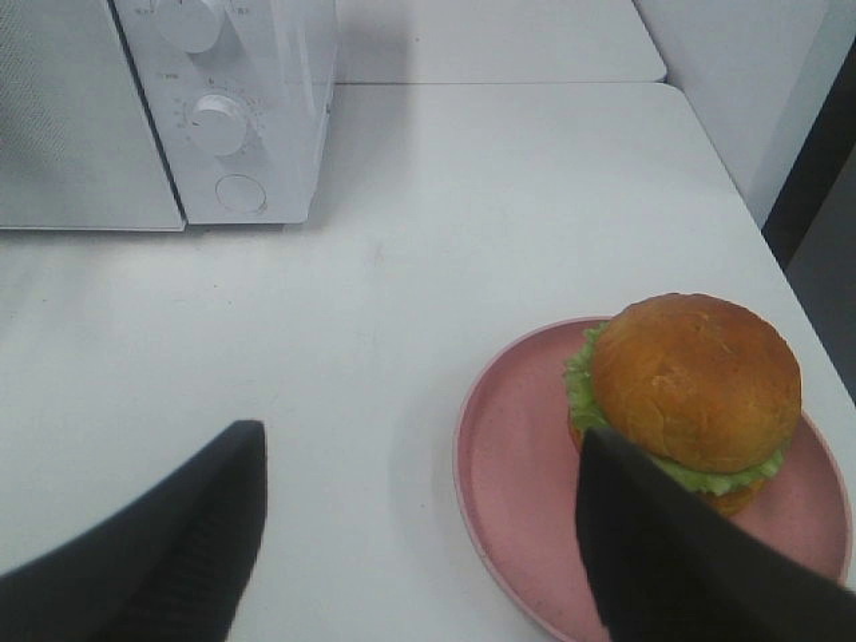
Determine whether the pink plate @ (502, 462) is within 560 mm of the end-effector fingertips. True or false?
true
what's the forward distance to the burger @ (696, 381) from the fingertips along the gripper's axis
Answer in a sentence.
It's 163 mm.
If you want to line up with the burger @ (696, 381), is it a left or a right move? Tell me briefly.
Right!
